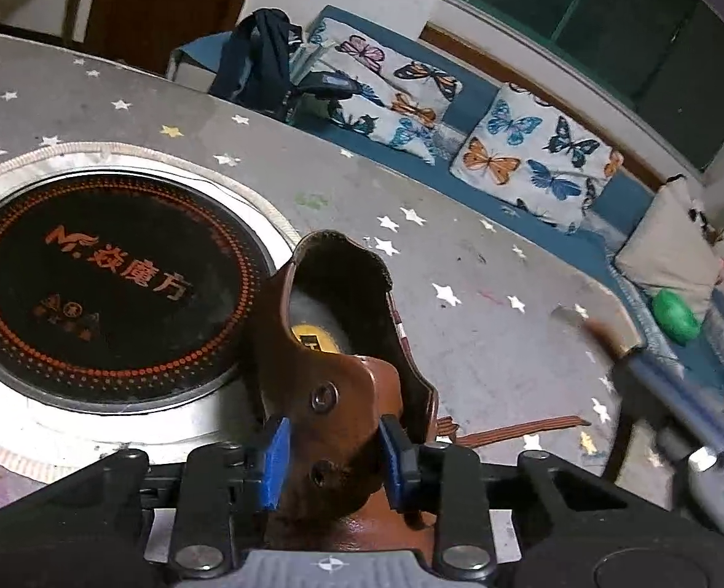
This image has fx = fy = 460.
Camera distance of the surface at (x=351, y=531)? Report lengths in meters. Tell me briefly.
The distance between the lens and the surface at (x=351, y=531) is 0.146 m.
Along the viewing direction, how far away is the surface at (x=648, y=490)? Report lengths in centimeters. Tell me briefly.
From where the picture was taken, the surface at (x=648, y=490) is about 33.9 cm away.
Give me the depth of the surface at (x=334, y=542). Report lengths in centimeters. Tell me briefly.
The depth of the surface at (x=334, y=542) is 14.2 cm.
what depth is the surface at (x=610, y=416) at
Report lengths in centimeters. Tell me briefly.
In camera coordinates, the surface at (x=610, y=416) has a depth of 39.6 cm.
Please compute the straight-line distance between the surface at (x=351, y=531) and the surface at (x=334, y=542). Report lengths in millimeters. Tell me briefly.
The estimated distance from the surface at (x=334, y=542) to the surface at (x=351, y=531) is 7 mm.
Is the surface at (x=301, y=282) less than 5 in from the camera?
No
